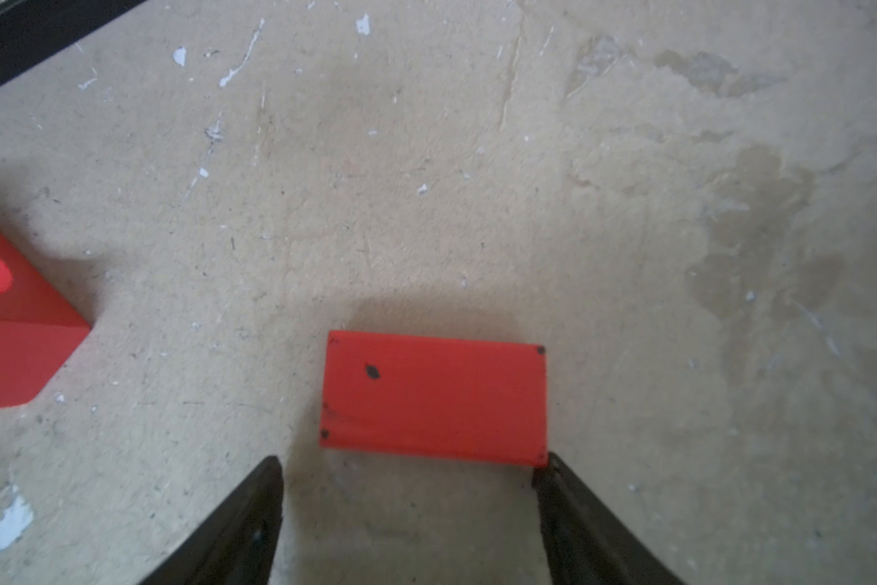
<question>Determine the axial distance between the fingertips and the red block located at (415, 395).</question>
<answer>0.2 inches</answer>
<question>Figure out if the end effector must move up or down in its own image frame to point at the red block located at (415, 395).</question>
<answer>up</answer>
